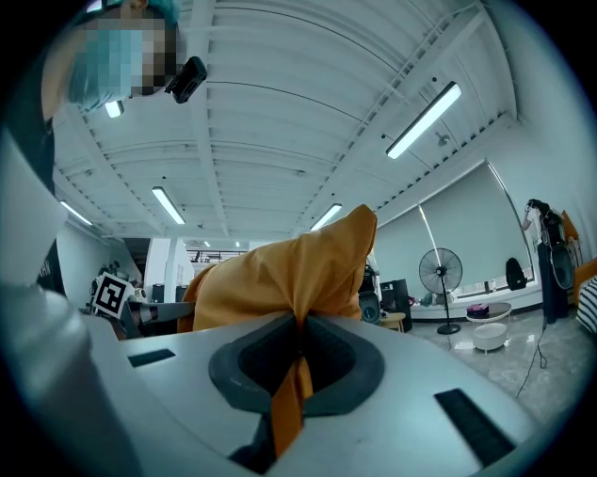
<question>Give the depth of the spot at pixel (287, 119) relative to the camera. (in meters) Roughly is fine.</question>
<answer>Measured from the camera, the spot at pixel (287, 119) is 1.37 meters away.</answer>
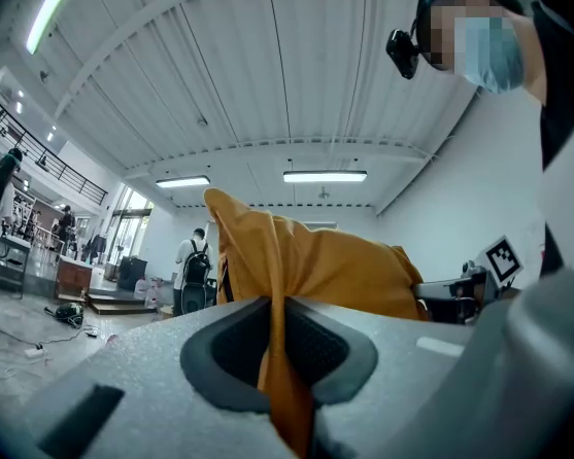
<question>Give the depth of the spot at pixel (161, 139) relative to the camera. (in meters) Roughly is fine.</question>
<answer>Measured from the camera, the spot at pixel (161, 139) is 1.74 meters away.</answer>
